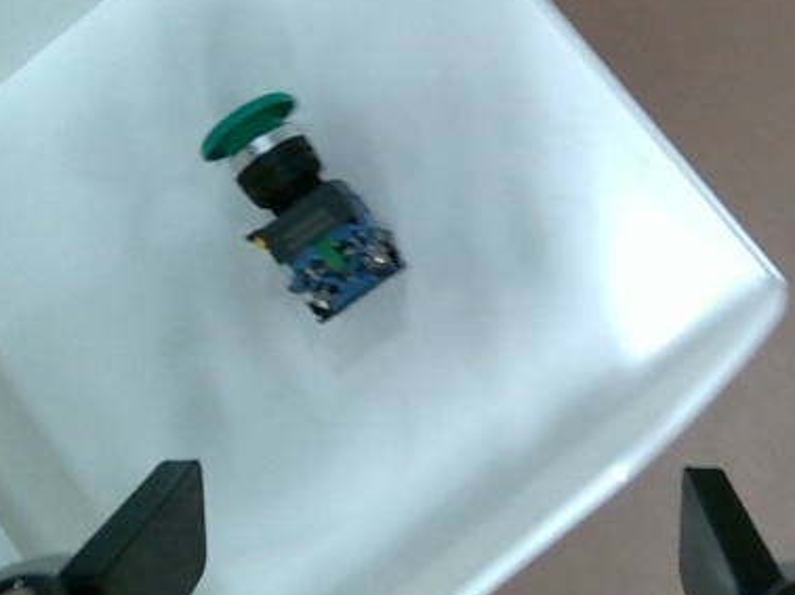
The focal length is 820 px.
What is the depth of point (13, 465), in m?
0.316
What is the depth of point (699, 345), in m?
0.295
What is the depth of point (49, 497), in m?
0.314
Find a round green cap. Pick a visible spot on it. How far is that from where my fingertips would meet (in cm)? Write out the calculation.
Where the fingertips would meet: at (450, 486), depth ≈ 16.4 cm
Round green cap: at (261, 114), depth ≈ 28.6 cm
Forward = object depth - fingertip depth = 28.6 - 16.4 = 12.2 cm
Right of the fingertips ≈ -7.4 cm
Down from the fingertips ≈ -8.6 cm
Straight-line distance = √(forward² + right² + down²) = √(12.2² + (-7.4)² + (-8.6)²) = 16.7 cm
